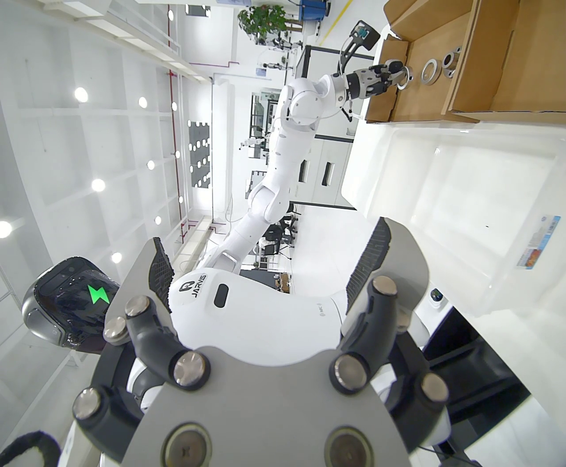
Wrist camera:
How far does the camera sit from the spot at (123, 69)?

4.06 meters

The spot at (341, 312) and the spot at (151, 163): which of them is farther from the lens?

The spot at (151, 163)

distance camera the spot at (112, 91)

3.89 meters

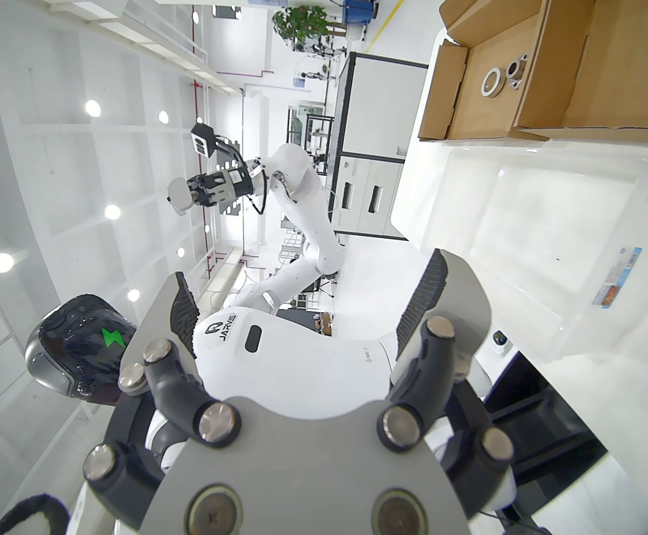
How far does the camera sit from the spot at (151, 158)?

4.57 meters

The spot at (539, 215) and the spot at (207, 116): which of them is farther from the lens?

The spot at (207, 116)

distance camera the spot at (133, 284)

4.43 meters

